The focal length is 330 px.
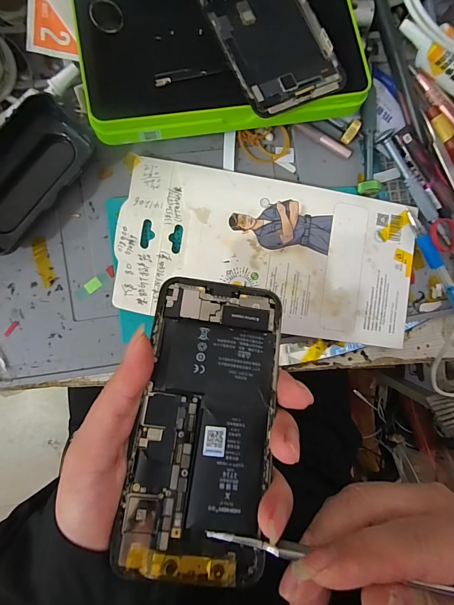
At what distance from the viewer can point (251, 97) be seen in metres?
0.209

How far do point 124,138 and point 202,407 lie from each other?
7.07 inches

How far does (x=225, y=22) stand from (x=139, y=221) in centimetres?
14.1

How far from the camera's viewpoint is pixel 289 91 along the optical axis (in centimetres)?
21.1

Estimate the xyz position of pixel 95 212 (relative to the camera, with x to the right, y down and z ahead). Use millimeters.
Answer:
(-101, -69, 251)

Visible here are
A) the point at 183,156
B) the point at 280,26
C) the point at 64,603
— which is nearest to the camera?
the point at 64,603

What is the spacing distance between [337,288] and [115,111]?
0.664ft

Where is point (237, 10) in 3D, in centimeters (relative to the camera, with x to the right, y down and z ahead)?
(0.7, -19.1, 21.4)

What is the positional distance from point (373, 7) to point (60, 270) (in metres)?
0.306

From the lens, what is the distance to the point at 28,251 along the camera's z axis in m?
0.245

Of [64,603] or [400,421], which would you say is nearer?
[64,603]

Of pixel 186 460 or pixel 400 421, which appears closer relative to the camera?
pixel 186 460

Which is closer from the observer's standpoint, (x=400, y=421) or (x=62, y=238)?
(x=62, y=238)

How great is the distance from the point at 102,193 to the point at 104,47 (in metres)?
0.093

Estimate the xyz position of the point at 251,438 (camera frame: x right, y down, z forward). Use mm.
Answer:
(12, 68, 165)

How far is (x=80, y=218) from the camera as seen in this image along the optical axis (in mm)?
250

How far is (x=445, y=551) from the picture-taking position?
0.139m

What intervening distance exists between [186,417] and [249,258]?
0.434 ft

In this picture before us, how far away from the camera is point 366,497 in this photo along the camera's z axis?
0.538 feet

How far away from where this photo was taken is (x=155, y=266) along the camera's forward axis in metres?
0.245

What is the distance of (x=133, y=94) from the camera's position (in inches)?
8.50

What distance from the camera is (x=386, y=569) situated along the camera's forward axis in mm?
133

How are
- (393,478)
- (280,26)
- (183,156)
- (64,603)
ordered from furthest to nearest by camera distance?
1. (393,478)
2. (183,156)
3. (280,26)
4. (64,603)
